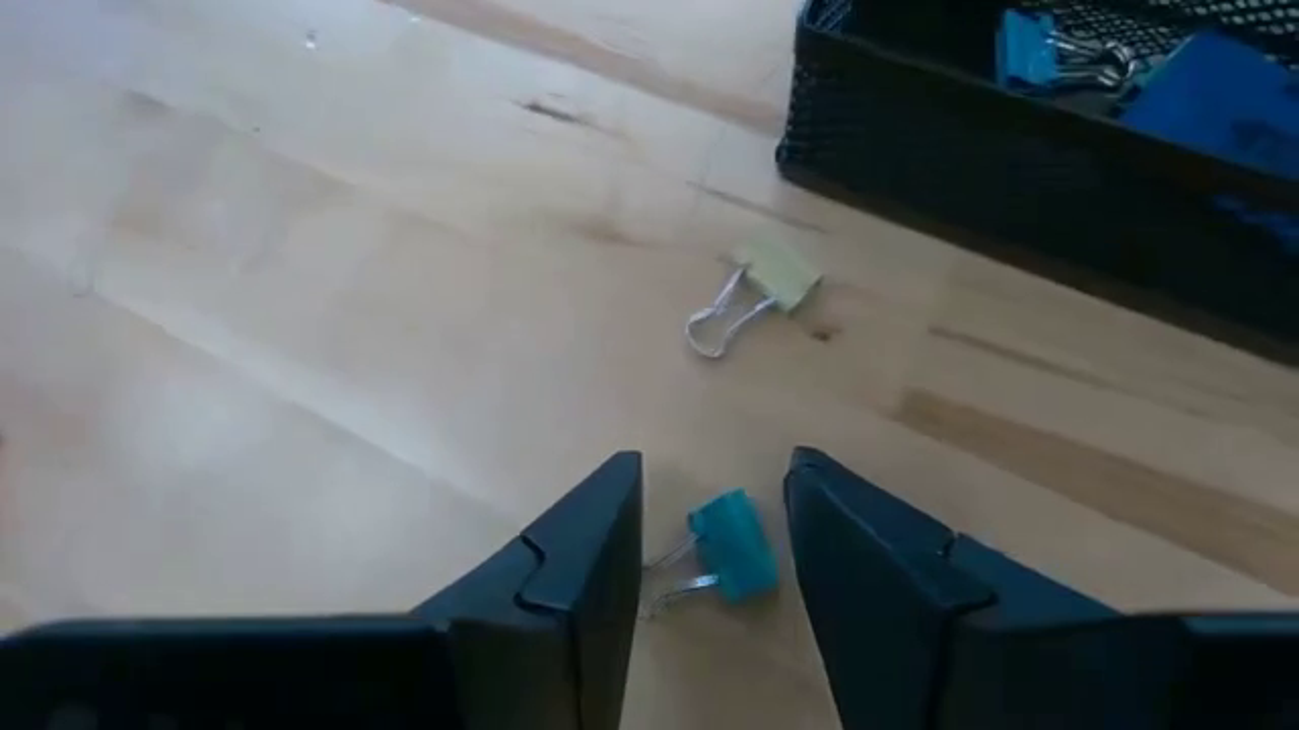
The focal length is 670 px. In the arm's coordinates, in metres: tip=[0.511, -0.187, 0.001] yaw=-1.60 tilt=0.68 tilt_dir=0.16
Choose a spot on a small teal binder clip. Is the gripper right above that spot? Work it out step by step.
Small teal binder clip: pixel (731, 548)
Spot straight below the gripper: (726, 481)
Gap right in the image: about 0.000 m
Gap up in the image: about -0.011 m
Image right, in the arm's axes = (cos(yaw), sin(yaw)) = (cos(-1.60), sin(-1.60)) = (-0.029, -1.000)
Image up, in the arm's axes = (-sin(yaw), cos(yaw)) = (1.000, -0.029)
Move = gap right * image right + gap up * image up = 0.000 * (-0.029, -1.000) + (-0.011) * (1.000, -0.029) = (-0.011, 0.000) m
Target = tip + move = (0.511, -0.187) + (-0.011, 0.000) = (0.500, -0.187) m
Distance to move = sqrt((-0.011)^2 + 0.000^2) = 0.011 m
Lined up (within 0.02 m)? 0.011 < 0.02, so yes
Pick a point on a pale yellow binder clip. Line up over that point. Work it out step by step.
Pale yellow binder clip: pixel (756, 295)
Spot straight below the gripper: (726, 481)
Gap right in the image: about 0.006 m
Gap up in the image: about 0.032 m
Image right, in the arm's axes = (cos(yaw), sin(yaw)) = (cos(-1.60), sin(-1.60)) = (-0.029, -1.000)
Image up, in the arm's axes = (-sin(yaw), cos(yaw)) = (1.000, -0.029)
Move = gap right * image right + gap up * image up = 0.006 * (-0.029, -1.000) + 0.032 * (1.000, -0.029) = (0.032, -0.007) m
Target = tip + move = (0.511, -0.187) + (0.032, -0.007) = (0.543, -0.194) m
Distance to move = sqrt(0.032^2 + (-0.007)^2) = 0.033 m
Lined up before moving (within 0.02 m)? 0.033 >= 0.02, so no
